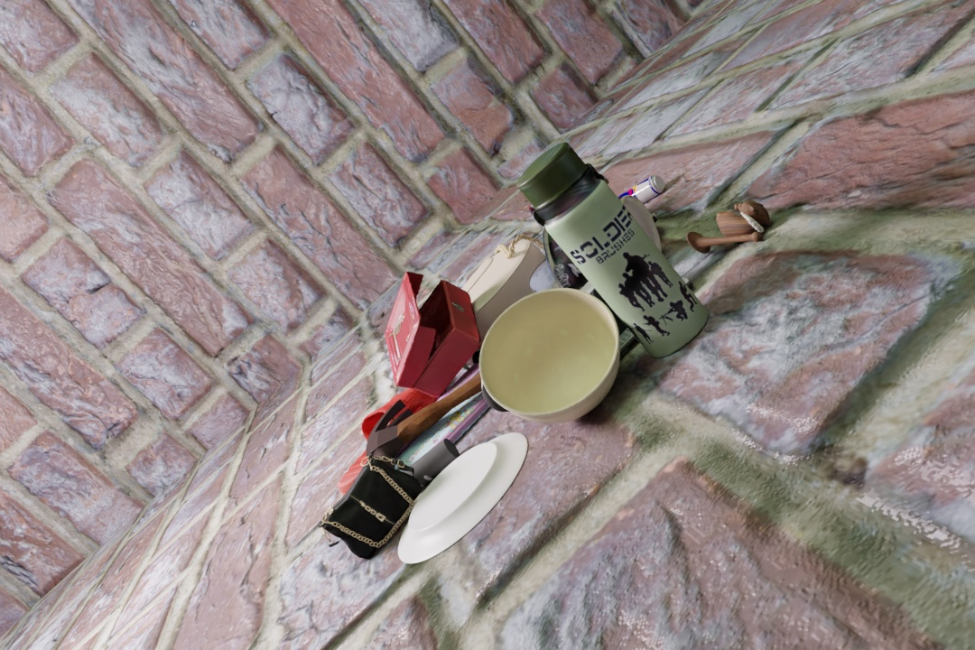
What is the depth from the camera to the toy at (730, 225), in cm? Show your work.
Opposite edges: (686, 237), (769, 217)
True size parallel to the image plane ~ 9.8 cm
Size in pixels = sqrt((769 - 686)**2 + (237 - 217)**2) = 85 px
Focal length ~ 830 px
Distance from the camera = focal length * true size / size in pixels = 830 * 9.8 / 85 = 95.7 cm
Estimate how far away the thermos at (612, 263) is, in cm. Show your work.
Opposite edges: (536, 157), (692, 339)
True size parallel to the image plane ~ 24.0 cm
Size in pixels = sqrt((692 - 536)**2 + (339 - 157)**2) = 240 px
Distance from the camera = focal length * true size / size in pixels = 830 * 24.0 / 240 = 83.0 cm
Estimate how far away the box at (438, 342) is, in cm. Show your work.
Opposite edges: (422, 275), (423, 392)
True size parallel to the image plane ~ 17.6 cm
Size in pixels = sqrt((423 - 422)**2 + (392 - 275)**2) = 117 px
Distance from the camera = focal length * true size / size in pixels = 830 * 17.6 / 117 = 124.9 cm
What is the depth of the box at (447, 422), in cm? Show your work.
Opposite edges: (405, 464), (484, 398)
True size parallel to the image plane ~ 14.3 cm
Size in pixels = sqrt((484 - 405)**2 + (464 - 398)**2) = 103 px
Distance from the camera = focal length * true size / size in pixels = 830 * 14.3 / 103 = 115.2 cm
